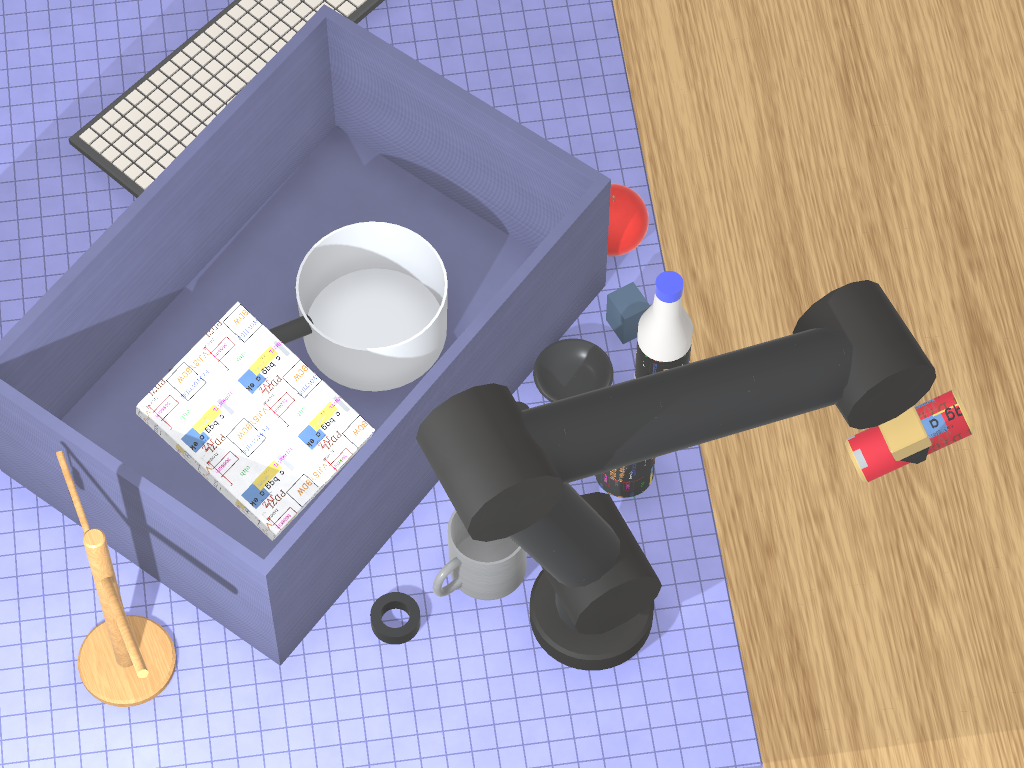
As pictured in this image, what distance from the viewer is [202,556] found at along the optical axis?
3.07 m

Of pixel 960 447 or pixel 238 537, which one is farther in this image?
pixel 960 447

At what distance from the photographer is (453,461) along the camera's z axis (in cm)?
275.5

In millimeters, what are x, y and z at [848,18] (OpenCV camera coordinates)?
(525, -570, 4605)

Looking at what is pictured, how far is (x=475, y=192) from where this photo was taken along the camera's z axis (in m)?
3.42

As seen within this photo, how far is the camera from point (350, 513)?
3103 mm

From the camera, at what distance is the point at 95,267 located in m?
3.19

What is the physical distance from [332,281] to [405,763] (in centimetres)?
60.3

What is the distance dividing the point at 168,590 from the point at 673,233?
1.41m

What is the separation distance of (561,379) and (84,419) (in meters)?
0.54

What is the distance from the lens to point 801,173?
4.46 metres

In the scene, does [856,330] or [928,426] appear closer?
[856,330]

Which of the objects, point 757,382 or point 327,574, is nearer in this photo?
point 757,382

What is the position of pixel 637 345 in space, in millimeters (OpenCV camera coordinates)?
(138, -42, 3254)

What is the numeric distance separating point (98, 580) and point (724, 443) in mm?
1445

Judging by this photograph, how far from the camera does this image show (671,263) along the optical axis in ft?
14.37

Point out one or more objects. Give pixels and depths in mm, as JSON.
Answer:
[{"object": "pot", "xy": [370, 306], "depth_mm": 3397}, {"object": "can", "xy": [936, 422], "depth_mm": 3191}]

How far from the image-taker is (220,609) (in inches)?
124.62
